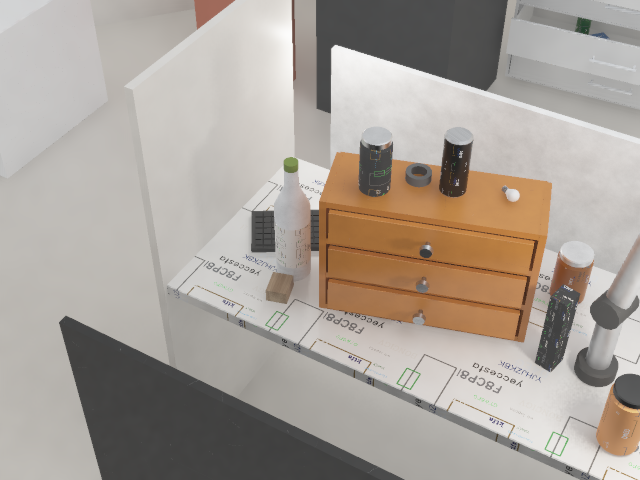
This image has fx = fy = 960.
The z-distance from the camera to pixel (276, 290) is 2.03 metres.
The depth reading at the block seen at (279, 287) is 2.04 metres.
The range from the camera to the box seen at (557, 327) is 1.82 metres.
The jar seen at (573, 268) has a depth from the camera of 1.96 metres.
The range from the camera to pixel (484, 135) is 2.36 metres.
